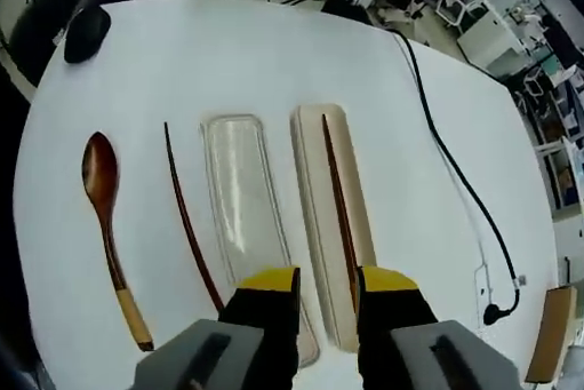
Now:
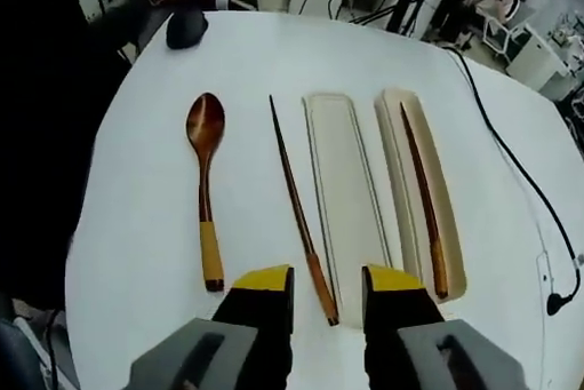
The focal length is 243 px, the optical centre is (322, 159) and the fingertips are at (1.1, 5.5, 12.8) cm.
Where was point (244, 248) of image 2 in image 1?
[160, 310]
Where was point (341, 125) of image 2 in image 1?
[245, 152]
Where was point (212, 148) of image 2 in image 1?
[109, 204]
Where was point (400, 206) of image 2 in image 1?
[312, 239]
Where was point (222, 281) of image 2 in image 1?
[151, 344]
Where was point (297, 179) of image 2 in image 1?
[195, 225]
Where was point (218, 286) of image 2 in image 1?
[149, 348]
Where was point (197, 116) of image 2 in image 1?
[89, 164]
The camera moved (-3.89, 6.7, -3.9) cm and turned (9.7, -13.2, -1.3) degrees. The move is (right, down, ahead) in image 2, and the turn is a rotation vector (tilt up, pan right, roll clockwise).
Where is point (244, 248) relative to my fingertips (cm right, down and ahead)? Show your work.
Same point in image 1: (160, 310)
Lens distortion: too large to triangulate
Depth: about 17.4 cm
Right of the camera: about -6.2 cm
Down from the camera: about 7.0 cm
From the fingertips = (right, down, depth) - fingertips = (-6.2, 7.0, 17.4) - (1.1, 5.5, 12.8) = (-7.3, 1.5, 4.6) cm
Would closing now pinch that exact spot? no
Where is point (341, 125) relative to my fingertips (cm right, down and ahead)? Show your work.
Same point in image 1: (245, 152)
Lens distortion: small
Corrected for the turn = (245, 152) rotated by (-9.7, 13.2, 1.3) degrees = (303, 192)
Shift in y = 192 - 125 = 67 px
Pixels from centre = 192 - 159 = 33 px
Depth = (focal length * move down - pixels from centre * move ahead) / shift = (243 * 6.7 - 33 * (-3.9)) / 67 = (1628.1 - (-128.7)) / 67 = 1756.8 / 67 = 26.2 cm
Right of the camera = (x - centre x) * depth / focal length = (341 - 322) * 26.2 / 243 = 2.0 cm
Down from the camera = (y - centre y) * depth / focal length = (125 - 159) * 26.2 / 243 = -3.7 cm
From the fingertips = (right, down, depth) - fingertips = (2.0, -3.7, 26.2) - (1.1, 5.5, 12.8) = (0.9, -9.2, 13.4) cm
Would closing now pinch that exact spot? no
